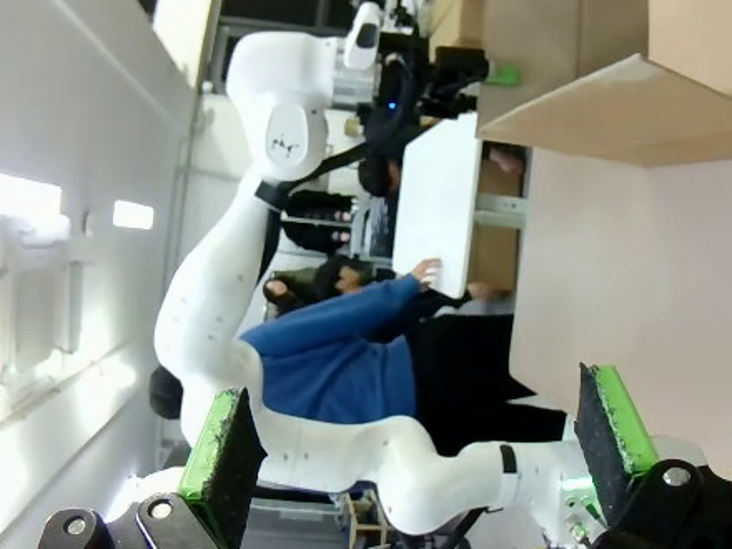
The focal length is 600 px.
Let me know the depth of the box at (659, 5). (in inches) Around 18.2in
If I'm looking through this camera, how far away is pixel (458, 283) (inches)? Around 68.5in
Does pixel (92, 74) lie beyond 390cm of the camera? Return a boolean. False
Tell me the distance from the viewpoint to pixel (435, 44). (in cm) Around 326.6cm
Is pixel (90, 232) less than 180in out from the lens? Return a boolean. True
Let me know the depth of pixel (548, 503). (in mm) Around 919mm
